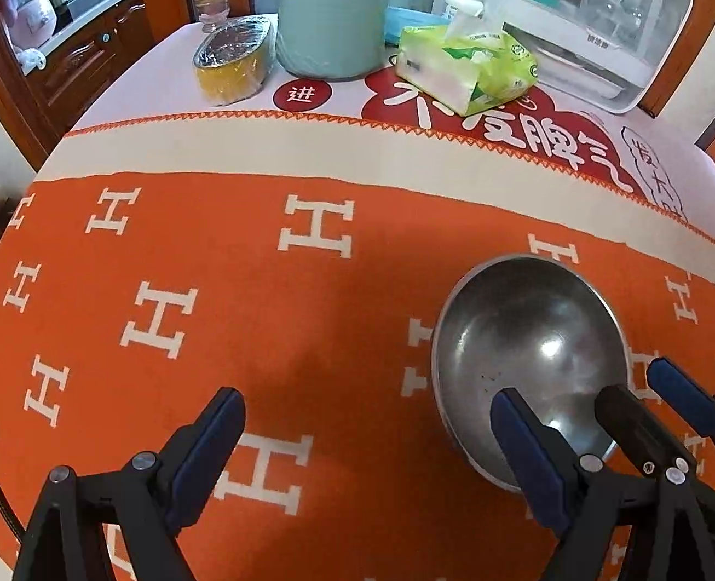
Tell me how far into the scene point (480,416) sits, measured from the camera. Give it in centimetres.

~13.8cm

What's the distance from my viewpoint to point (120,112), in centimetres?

~27.5cm

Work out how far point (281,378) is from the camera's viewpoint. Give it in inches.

~6.9in

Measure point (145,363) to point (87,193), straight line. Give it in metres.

~0.184m

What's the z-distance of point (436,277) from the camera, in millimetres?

~206mm

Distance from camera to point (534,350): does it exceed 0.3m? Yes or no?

no

